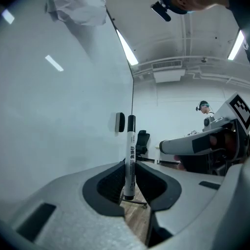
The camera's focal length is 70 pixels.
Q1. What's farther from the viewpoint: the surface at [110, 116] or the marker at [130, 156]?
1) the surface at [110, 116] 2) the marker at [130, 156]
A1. 1

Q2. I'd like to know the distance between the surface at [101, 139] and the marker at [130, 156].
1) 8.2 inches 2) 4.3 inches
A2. 1

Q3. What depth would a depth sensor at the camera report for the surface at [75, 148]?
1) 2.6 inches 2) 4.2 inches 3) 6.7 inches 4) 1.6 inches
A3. 3

